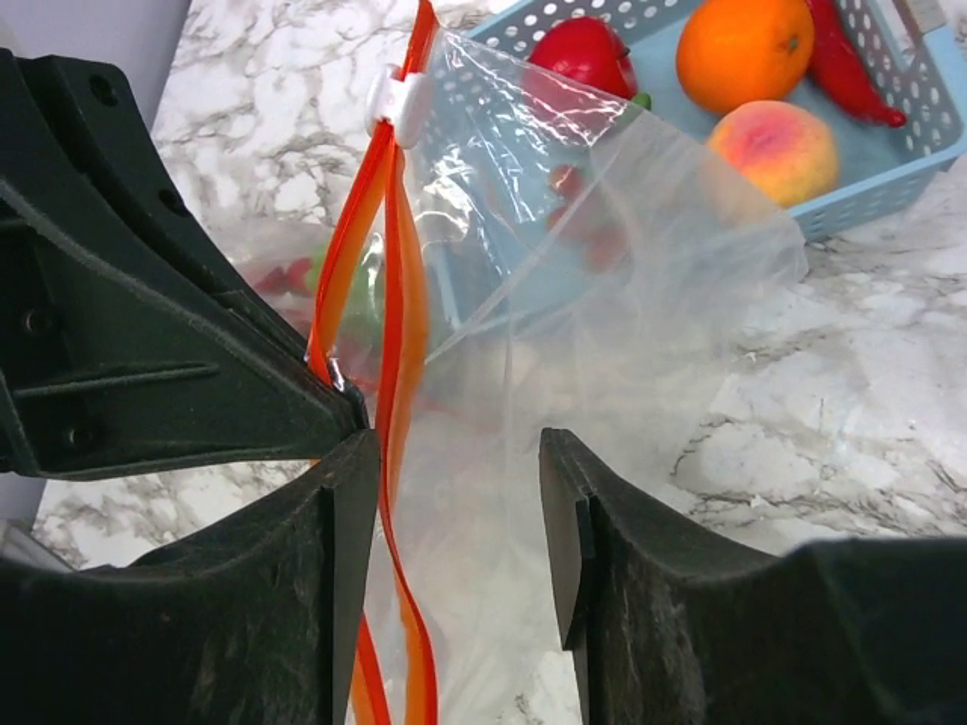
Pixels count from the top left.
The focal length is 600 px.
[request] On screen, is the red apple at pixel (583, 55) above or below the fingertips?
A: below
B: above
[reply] B
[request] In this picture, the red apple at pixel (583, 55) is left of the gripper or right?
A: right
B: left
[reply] A
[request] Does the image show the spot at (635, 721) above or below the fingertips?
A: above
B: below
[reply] B
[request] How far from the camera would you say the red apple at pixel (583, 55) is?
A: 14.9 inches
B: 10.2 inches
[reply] A
